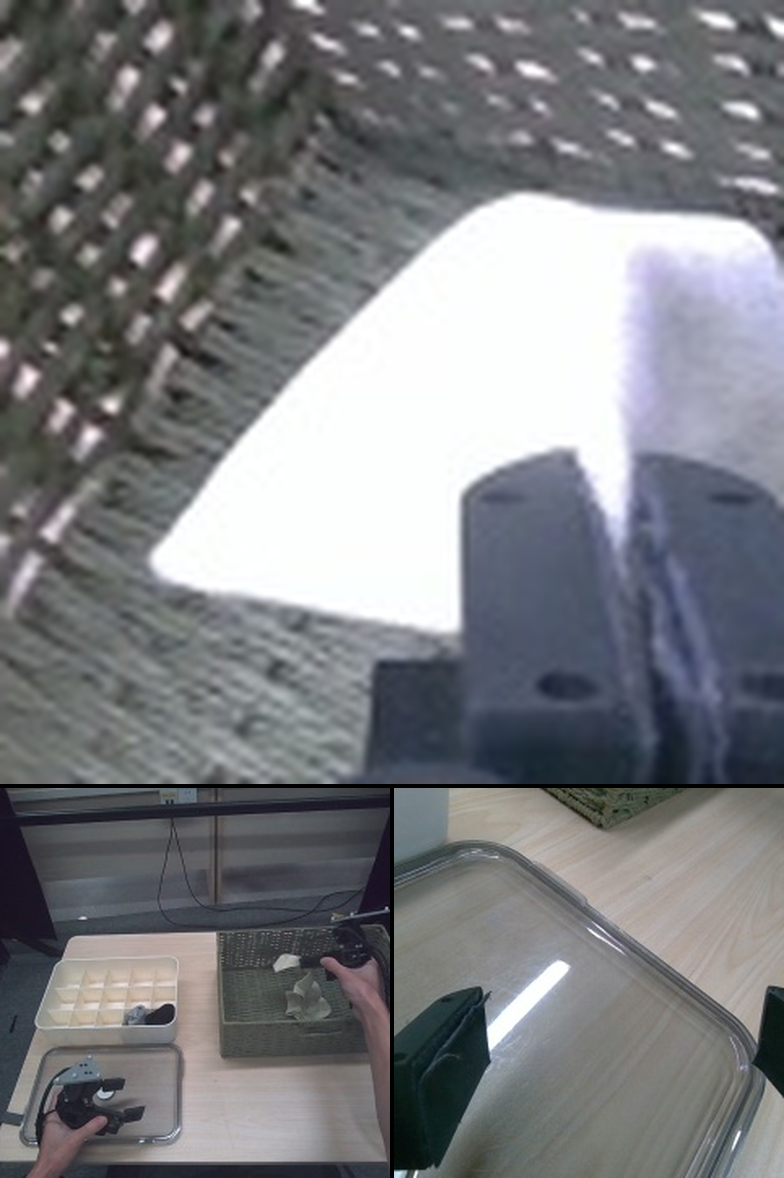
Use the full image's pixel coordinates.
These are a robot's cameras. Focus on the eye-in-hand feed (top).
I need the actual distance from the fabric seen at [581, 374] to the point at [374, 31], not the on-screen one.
6.8 inches

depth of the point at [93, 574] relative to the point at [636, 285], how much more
5.9 inches

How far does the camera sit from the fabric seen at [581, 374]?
5.3 inches

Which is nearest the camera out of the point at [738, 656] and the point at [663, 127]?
The point at [738, 656]

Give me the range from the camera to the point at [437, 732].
3.5 inches

